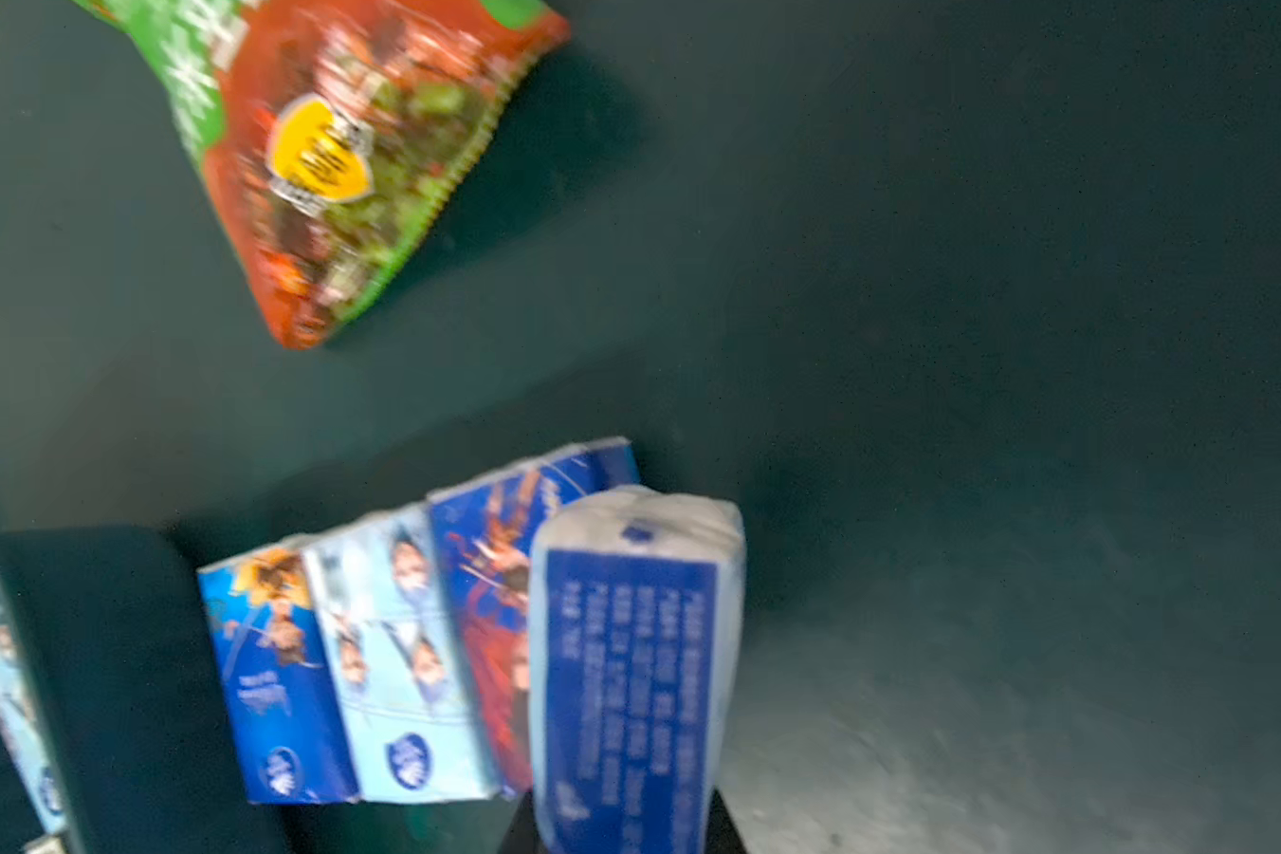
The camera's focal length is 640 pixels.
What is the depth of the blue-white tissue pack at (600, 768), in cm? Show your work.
Real span ≈ 2.0 cm
Edge pixels: (533, 766), (715, 772)
Span in pixels = √((715 − 533)² + (772 − 766)²) = 182 px
Depth = focal length × real span ÷ span in pixels = 640 × 2.0 ÷ 182 = 7.0 cm
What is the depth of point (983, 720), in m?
0.136
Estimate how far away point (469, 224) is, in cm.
19.0
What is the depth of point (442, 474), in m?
0.200
